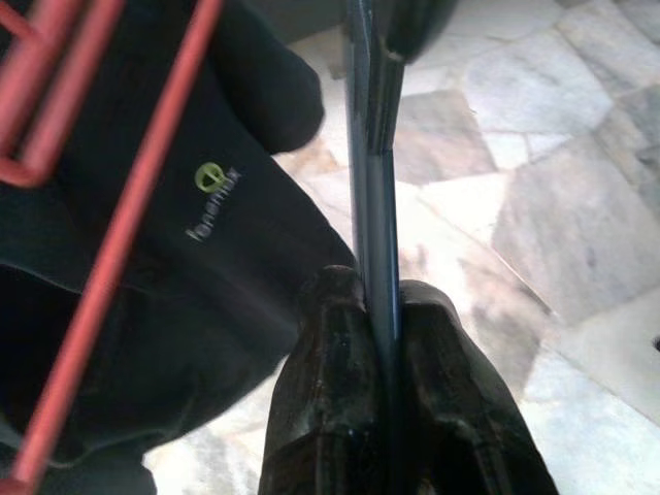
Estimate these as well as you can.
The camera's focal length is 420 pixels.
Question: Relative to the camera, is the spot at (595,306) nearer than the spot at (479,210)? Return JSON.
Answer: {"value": true}

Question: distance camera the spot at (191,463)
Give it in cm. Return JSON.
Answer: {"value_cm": 80.1}

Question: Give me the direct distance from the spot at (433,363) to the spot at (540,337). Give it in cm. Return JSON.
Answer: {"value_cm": 76.4}

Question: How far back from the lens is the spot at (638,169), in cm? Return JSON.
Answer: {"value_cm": 80.9}

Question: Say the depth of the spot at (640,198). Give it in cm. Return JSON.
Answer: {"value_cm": 78.9}

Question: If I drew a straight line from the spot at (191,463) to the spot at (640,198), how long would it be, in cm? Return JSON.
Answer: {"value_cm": 100.0}

